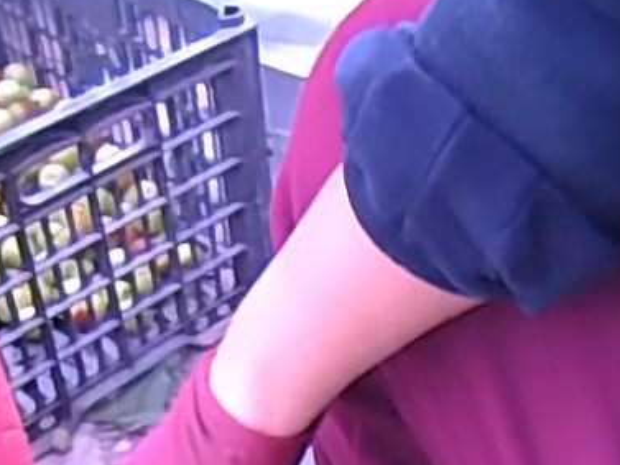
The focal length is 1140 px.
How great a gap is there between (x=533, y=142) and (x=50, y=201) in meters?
0.568

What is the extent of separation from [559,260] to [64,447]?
0.676 meters

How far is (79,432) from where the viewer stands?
956mm

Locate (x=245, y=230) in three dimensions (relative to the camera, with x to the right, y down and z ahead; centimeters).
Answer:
(-5.7, -0.1, 101.8)

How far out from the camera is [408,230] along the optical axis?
1.201 ft

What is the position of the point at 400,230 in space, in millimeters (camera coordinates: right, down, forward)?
(29, -1, 369)

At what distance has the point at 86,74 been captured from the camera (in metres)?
1.153

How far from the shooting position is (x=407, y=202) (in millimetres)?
361

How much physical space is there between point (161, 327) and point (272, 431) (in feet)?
2.028

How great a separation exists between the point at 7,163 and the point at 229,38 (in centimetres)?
20.5

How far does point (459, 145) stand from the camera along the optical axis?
34.9cm

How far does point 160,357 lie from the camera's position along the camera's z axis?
1.002m

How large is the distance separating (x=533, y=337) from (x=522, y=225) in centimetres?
6.5

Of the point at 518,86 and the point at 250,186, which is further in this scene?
the point at 250,186

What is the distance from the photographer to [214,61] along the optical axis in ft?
2.934

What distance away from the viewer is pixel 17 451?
0.619m

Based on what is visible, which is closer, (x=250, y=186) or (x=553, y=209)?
(x=553, y=209)

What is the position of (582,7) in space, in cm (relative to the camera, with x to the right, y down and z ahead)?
(7.9, -6.5, 33.0)

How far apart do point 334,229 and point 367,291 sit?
25 millimetres

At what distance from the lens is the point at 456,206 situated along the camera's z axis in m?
0.353
